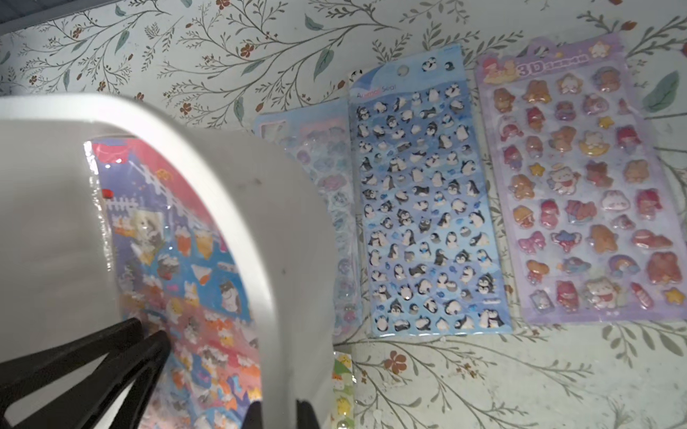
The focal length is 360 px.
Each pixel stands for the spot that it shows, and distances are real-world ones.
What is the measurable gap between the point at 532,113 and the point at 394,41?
13.0 centimetres

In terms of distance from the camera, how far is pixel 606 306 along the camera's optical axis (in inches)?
10.38

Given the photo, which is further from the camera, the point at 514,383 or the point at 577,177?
the point at 577,177

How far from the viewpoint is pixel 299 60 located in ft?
1.18

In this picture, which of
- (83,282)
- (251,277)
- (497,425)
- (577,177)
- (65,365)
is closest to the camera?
(251,277)

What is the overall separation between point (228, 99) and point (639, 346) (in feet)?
1.24

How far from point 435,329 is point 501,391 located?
5.4 cm

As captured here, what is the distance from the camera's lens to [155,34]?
41.2 centimetres

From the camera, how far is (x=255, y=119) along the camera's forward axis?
1.158 feet

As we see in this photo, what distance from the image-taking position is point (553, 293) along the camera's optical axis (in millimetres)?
271

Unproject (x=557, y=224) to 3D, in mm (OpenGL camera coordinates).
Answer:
(147, -7, -282)

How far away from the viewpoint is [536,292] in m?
0.27

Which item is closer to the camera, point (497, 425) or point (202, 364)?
point (202, 364)

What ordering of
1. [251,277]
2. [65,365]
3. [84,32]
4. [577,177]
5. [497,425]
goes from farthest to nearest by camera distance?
[84,32] > [577,177] > [497,425] > [65,365] > [251,277]

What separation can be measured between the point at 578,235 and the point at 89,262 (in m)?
0.30

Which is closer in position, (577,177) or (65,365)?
(65,365)

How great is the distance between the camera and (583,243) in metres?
0.28

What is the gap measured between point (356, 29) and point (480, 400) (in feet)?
1.02

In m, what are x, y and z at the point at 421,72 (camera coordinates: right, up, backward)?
(0.064, 0.115, -0.326)

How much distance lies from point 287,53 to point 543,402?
34.7 centimetres

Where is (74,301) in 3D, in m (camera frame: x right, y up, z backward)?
(-0.126, -0.038, -0.147)

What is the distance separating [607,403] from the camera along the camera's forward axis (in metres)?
0.25

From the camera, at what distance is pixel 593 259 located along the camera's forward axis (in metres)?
0.27
